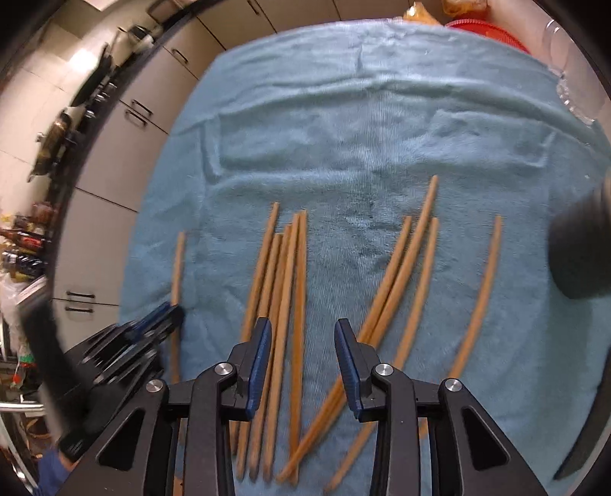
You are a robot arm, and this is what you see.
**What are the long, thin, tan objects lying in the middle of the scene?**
They are thin sticks that look like wood.

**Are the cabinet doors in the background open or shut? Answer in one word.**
Shut

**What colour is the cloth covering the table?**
Light blue

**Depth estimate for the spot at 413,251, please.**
5.6 inches

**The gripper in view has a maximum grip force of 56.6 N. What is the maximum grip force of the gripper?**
The gripper's maximum grip force is 56.6 N.

